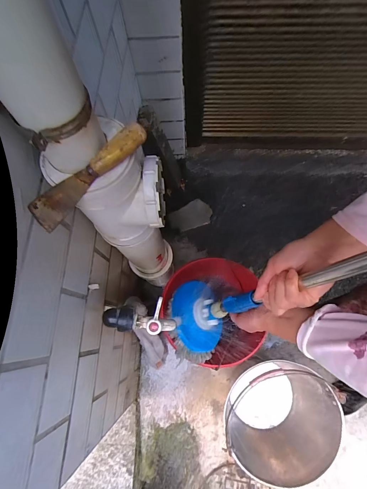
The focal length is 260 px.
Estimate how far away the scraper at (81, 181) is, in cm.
30.8
